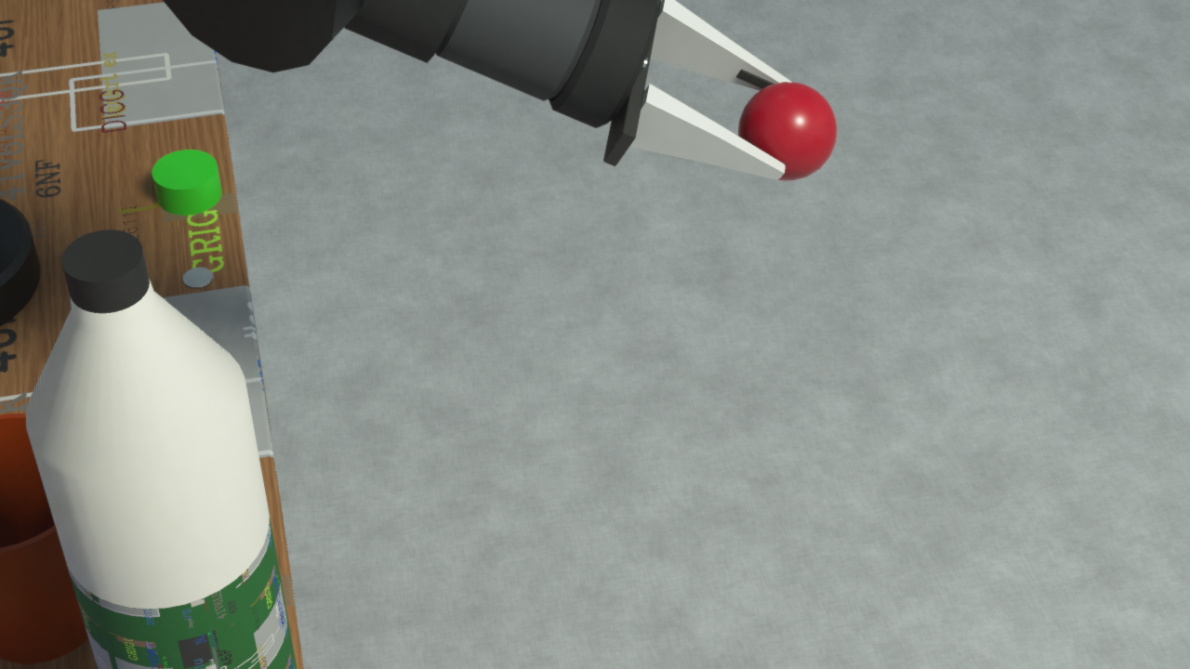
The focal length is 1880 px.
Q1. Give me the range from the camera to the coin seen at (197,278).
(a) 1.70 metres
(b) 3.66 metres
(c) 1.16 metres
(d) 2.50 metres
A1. (c) 1.16 metres

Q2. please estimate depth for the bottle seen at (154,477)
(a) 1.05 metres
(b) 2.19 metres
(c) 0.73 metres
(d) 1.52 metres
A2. (c) 0.73 metres

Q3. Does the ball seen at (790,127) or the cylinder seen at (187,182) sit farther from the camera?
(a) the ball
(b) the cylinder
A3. (b) the cylinder

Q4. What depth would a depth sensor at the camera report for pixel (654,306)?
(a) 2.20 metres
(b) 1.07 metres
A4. (a) 2.20 metres

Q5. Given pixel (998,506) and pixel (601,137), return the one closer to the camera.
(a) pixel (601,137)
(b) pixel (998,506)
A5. (b) pixel (998,506)

